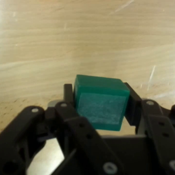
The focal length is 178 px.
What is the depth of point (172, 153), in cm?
7.4
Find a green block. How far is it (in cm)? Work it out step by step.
Position in the image: (102, 109)
Edge pixels: (74, 100), (126, 106)
Size in the image = sqrt((126 - 74)^2 + (106 - 100)^2) = 52 px
Physical size: about 4.0 cm
Depth = focal length * physical size / size in the image = 178 * 4.0 / 52 = 13.7 cm
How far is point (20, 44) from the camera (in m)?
0.206
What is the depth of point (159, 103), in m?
0.204
